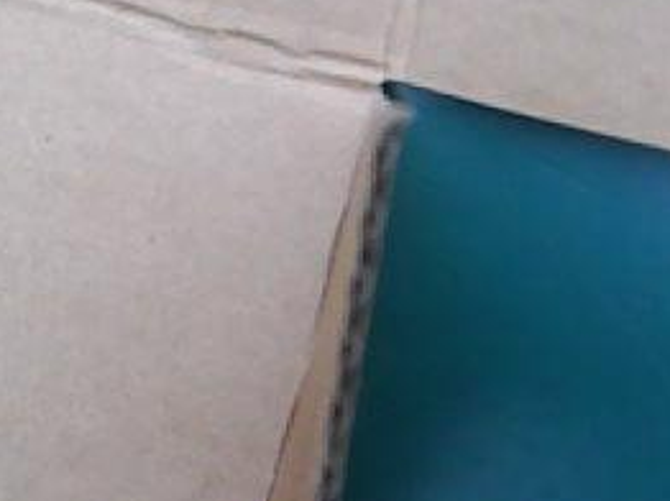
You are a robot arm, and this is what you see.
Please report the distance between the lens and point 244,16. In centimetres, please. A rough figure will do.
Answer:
Roughly 17cm.
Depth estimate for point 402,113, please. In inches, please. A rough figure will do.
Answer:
Roughly 6in.
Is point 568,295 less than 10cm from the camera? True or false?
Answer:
False.
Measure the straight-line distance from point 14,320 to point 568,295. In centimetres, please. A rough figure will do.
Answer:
Roughly 8cm.
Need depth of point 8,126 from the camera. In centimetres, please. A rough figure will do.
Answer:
Roughly 18cm.
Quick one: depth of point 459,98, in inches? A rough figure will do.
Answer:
Roughly 6in.
